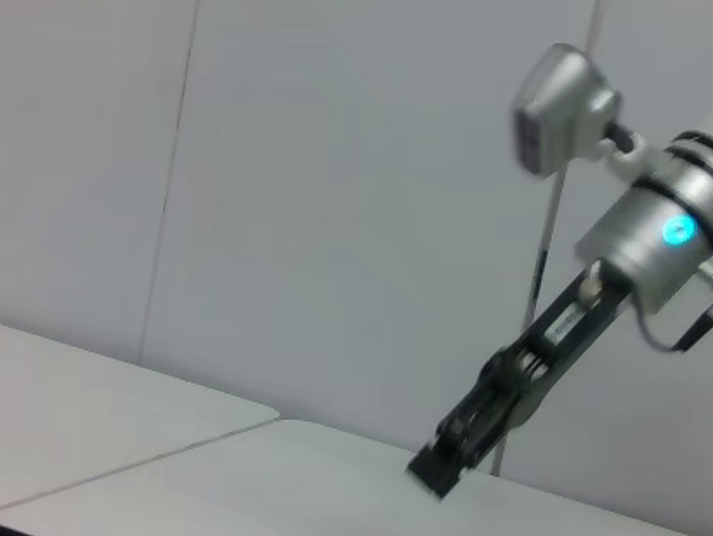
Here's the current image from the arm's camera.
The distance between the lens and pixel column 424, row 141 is 908 mm.
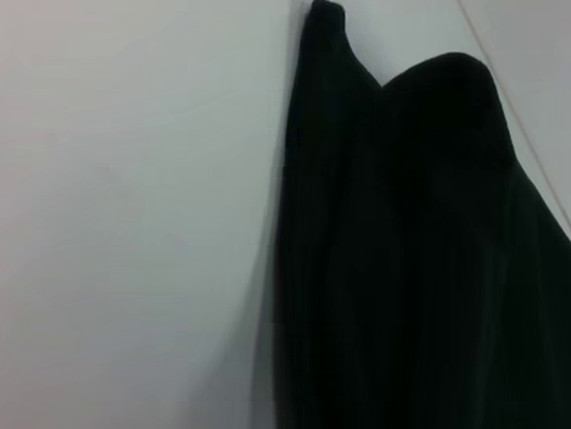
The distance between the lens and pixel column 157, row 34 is 184 mm.
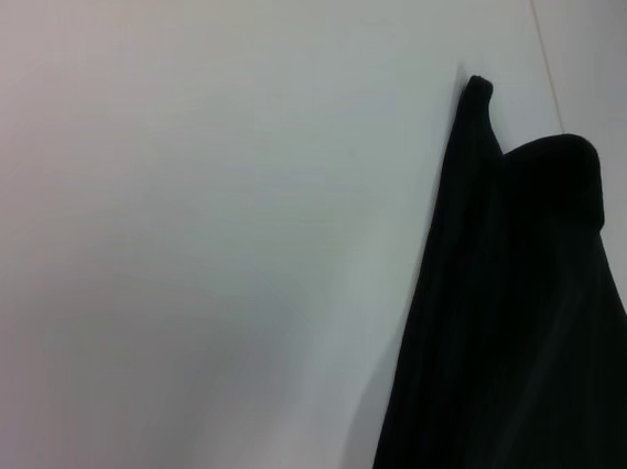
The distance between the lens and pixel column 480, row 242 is 278 mm.
